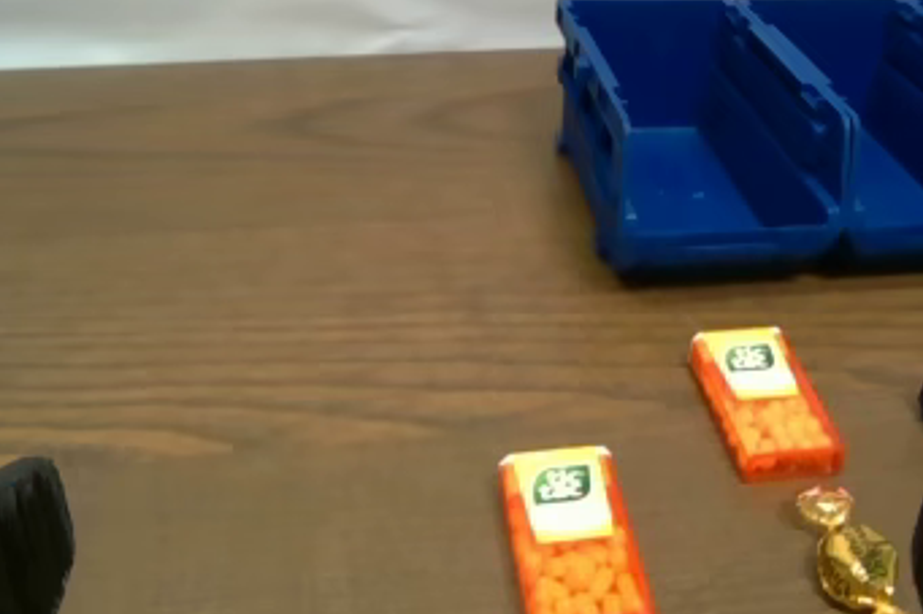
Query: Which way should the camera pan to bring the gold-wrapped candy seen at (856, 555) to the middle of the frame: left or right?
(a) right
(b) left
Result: a
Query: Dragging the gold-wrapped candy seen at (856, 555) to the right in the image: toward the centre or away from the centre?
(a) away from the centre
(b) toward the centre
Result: a
